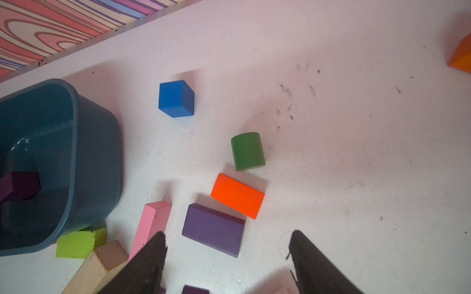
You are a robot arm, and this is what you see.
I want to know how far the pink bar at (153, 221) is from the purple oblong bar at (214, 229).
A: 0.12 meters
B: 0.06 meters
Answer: B: 0.06 meters
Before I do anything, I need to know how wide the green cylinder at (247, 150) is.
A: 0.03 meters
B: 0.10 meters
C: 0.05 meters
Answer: A: 0.03 meters
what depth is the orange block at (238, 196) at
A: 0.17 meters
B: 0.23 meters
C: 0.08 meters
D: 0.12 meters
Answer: A: 0.17 meters
